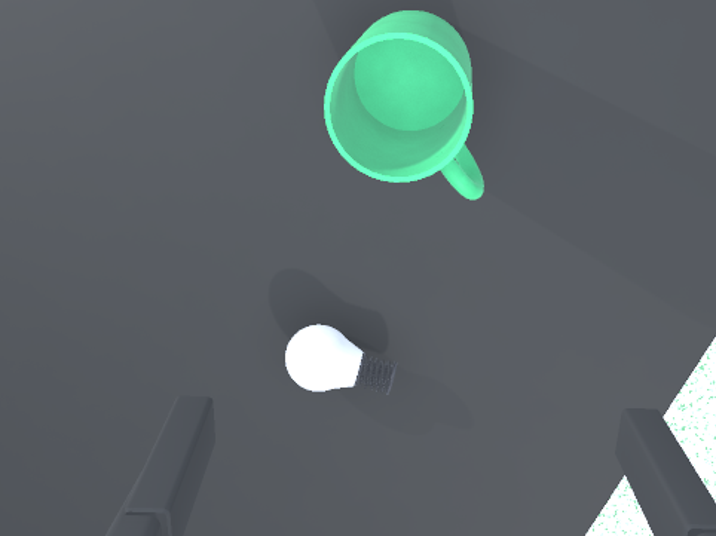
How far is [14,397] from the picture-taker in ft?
2.17

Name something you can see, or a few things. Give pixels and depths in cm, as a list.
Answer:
- bulb [333,363]: 56.4 cm
- mug [406,103]: 52.7 cm

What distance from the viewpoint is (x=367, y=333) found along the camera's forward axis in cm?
60.0

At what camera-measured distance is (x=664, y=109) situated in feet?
1.68

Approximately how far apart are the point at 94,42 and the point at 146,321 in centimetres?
20.6

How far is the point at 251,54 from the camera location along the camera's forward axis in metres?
0.53

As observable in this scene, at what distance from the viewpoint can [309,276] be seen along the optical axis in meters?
0.59

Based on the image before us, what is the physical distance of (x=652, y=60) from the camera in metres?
0.50

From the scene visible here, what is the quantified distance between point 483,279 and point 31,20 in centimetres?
35.0

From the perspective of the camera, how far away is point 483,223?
1.826 ft

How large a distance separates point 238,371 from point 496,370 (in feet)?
0.65

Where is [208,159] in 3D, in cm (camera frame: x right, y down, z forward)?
(-10.3, -7.5, 56.2)

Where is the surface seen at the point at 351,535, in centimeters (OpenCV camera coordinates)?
(-0.6, 22.7, 67.8)

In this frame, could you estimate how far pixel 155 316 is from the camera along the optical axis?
61.7cm
